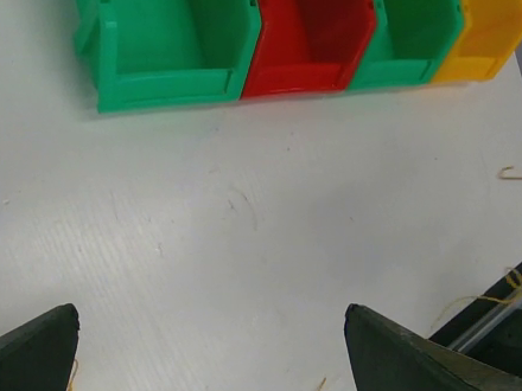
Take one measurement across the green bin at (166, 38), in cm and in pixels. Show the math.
True size ≈ 13.2 cm
Opposite edges: (75, 40), (256, 40)
Apparent size = 256 − 75 = 181 px
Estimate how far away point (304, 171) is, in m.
0.45
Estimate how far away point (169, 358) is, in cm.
38.3
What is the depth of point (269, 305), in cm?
43.0
